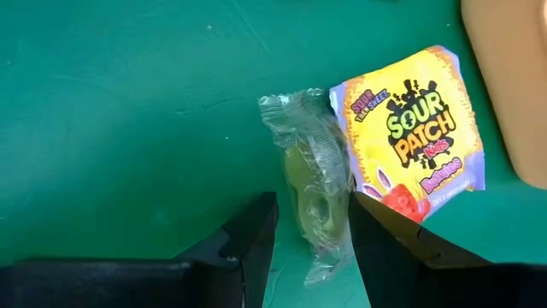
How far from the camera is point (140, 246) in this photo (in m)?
0.090

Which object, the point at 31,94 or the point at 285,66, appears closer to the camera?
the point at 31,94

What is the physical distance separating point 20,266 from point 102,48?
69 millimetres

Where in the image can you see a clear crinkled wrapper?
(316,184)

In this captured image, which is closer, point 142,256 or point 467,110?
point 142,256

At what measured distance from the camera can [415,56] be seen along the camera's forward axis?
0.126 m

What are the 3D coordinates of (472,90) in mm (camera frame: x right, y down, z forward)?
(109, -37, 153)

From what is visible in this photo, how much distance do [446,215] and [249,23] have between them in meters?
0.138

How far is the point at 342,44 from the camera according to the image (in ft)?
0.386

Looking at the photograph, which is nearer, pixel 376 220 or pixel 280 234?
pixel 376 220

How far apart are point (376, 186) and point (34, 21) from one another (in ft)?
0.424

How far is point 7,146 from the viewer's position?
76mm

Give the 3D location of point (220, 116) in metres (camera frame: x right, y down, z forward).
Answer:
(-0.020, -0.014, 0.099)

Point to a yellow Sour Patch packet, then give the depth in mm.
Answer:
[418, 128], 125 mm

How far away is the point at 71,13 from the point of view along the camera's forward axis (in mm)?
80

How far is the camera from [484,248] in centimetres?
16.3

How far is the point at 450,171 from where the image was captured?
0.432ft

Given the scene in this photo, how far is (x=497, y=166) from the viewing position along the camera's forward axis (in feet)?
0.541

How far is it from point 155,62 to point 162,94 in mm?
11
